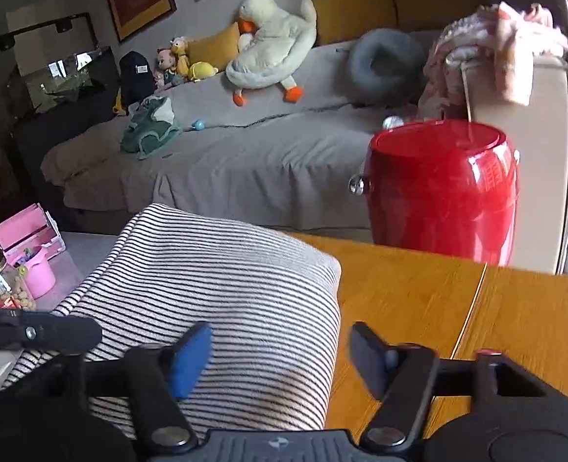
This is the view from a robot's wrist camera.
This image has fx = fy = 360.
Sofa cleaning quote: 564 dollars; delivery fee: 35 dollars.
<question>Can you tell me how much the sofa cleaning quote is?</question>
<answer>564 dollars</answer>
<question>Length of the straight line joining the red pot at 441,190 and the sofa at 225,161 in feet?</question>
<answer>2.8</answer>
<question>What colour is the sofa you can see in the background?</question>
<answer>The sofa is grey.</answer>
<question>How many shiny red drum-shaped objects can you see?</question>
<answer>I can see one shiny red drum-shaped object.</answer>
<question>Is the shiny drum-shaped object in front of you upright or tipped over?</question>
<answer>Upright</answer>
